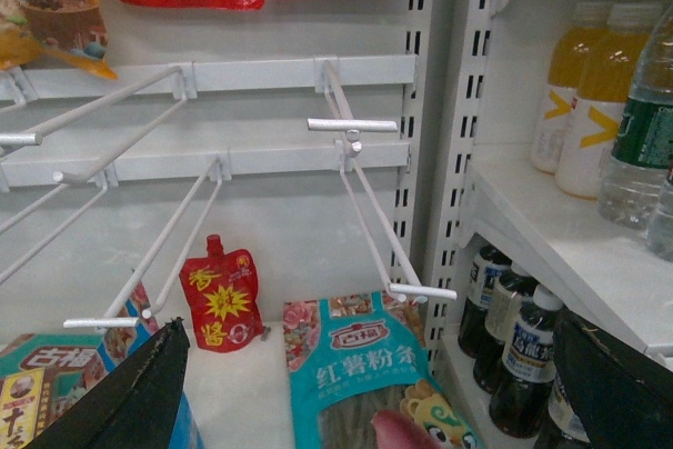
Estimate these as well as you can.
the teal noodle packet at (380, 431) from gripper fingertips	0.39 metres.
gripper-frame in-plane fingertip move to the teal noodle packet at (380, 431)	Right 0.05 metres, down 0.33 metres.
